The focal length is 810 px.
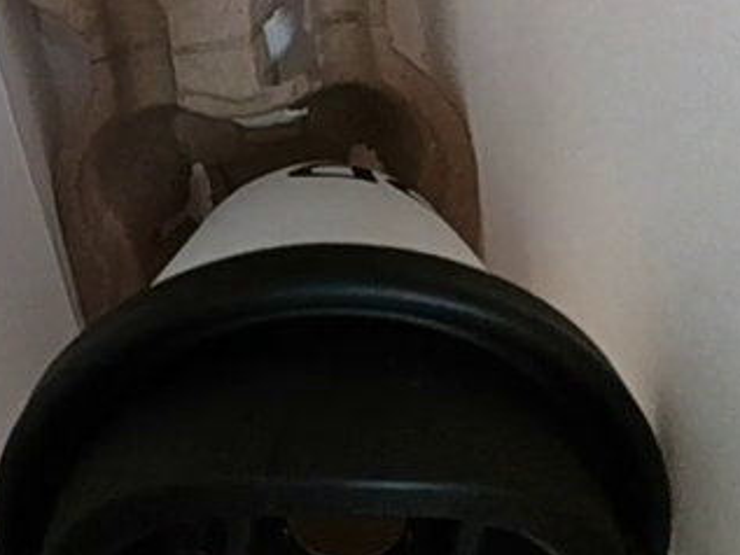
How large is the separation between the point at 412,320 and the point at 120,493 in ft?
0.114

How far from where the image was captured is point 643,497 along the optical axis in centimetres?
9.2

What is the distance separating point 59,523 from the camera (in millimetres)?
77

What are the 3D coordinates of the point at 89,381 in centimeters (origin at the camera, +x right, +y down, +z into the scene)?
(-3.1, 1.2, 8.5)

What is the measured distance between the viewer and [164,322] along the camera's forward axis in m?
0.084

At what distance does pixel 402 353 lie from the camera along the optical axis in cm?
8.5

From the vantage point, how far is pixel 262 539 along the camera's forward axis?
0.079m

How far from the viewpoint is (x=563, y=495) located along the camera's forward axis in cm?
7.6

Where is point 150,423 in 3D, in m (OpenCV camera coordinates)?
(-0.022, 0.015, 0.080)

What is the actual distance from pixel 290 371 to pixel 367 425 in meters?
0.011

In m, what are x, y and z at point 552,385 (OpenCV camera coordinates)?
(0.020, 0.012, 0.089)

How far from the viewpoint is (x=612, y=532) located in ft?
0.258

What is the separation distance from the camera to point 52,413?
8.6cm

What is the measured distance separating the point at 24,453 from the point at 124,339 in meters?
0.020

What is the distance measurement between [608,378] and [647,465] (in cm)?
1.3

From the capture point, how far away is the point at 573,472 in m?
0.080
